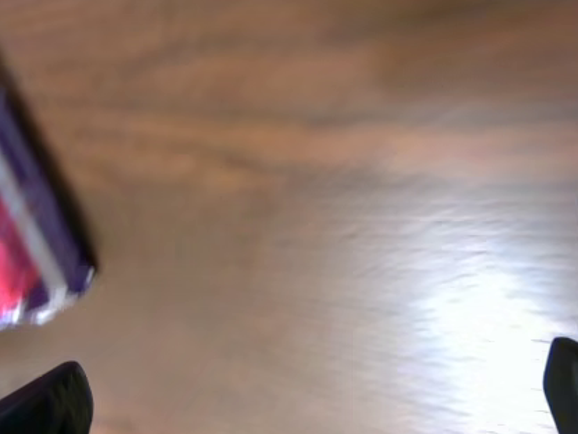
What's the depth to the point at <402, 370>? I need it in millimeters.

About 170 millimeters.

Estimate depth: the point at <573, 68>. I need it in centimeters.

About 10.8 centimeters.

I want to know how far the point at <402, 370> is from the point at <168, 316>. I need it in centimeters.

About 13.4 centimeters.

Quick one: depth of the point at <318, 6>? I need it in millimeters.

About 140 millimeters.

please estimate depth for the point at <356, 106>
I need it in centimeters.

About 14.4 centimeters.

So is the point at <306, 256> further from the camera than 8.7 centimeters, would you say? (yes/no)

Yes.

